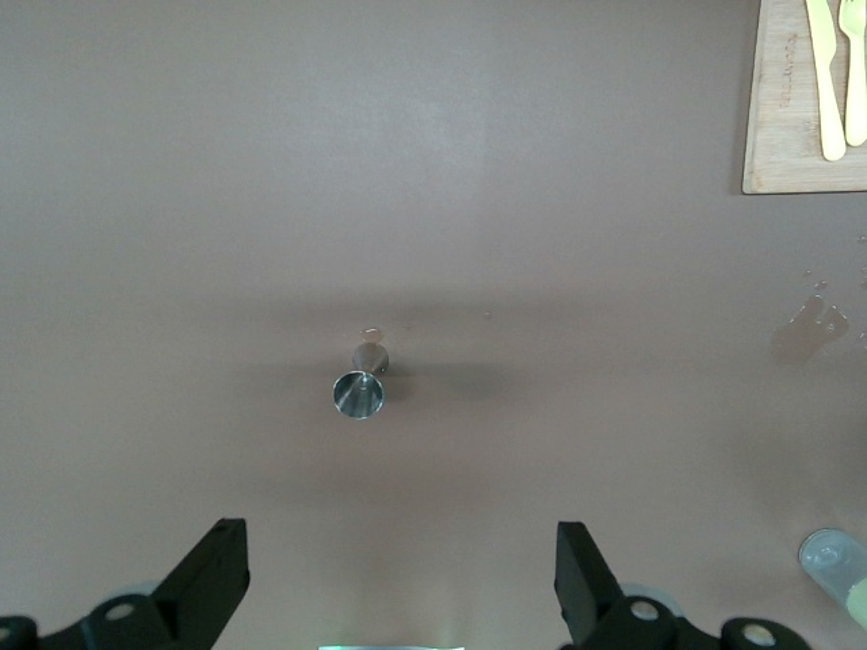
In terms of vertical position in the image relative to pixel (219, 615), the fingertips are further up.
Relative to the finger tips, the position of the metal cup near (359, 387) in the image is higher.
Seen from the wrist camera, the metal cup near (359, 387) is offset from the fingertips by 0.064 meters to the left.
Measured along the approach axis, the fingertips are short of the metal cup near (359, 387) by 0.331 meters.
